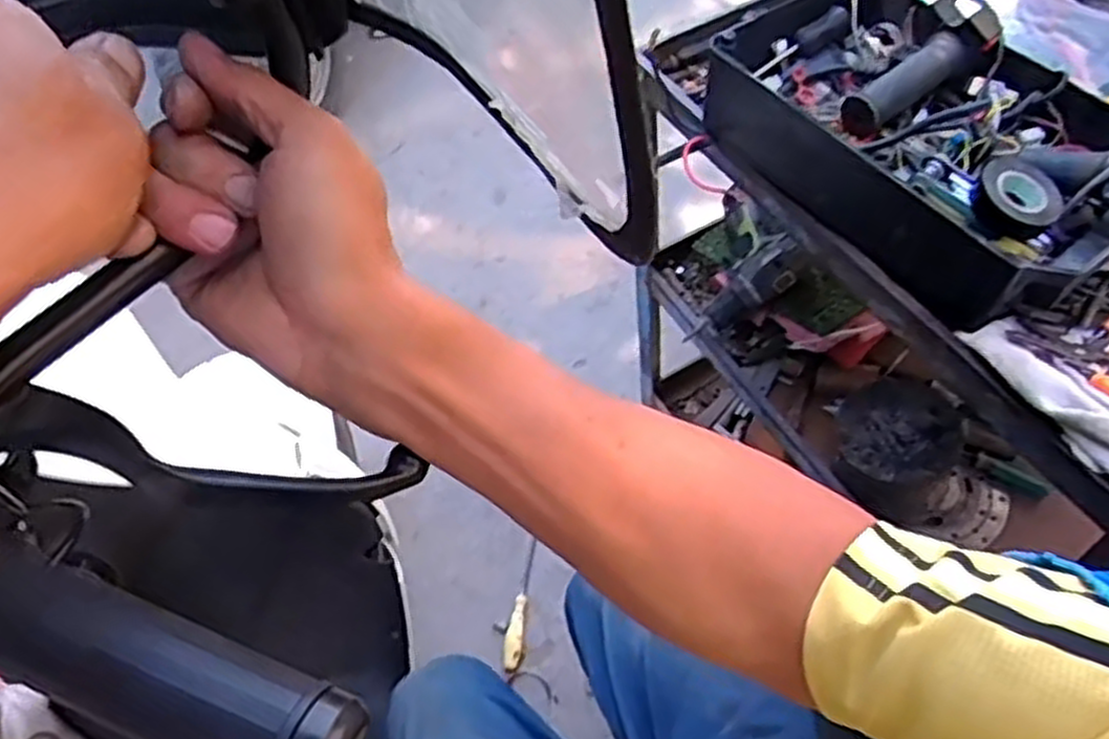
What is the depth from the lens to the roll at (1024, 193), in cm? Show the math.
Edges: (972, 200), (1064, 200)
Actual span parallel to the image plane: about 6.8 cm
Span in pixels = 1064 - 972 = 92 px
Focal length: about 830 px
Depth = focal length * actual span / span in pixels = 830 * 6.8 / 92 = 61.3 cm
